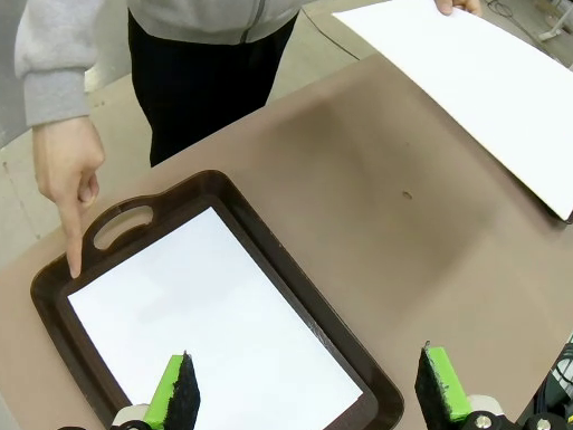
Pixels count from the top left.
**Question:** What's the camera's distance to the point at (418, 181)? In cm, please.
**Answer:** 59.1

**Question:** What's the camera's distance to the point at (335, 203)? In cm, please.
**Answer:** 54.9

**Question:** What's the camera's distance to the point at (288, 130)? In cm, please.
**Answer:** 59.0

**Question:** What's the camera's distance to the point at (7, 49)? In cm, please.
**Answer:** 169.3

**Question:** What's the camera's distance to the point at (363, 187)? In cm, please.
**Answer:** 56.9

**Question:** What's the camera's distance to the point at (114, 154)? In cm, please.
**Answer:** 152.3

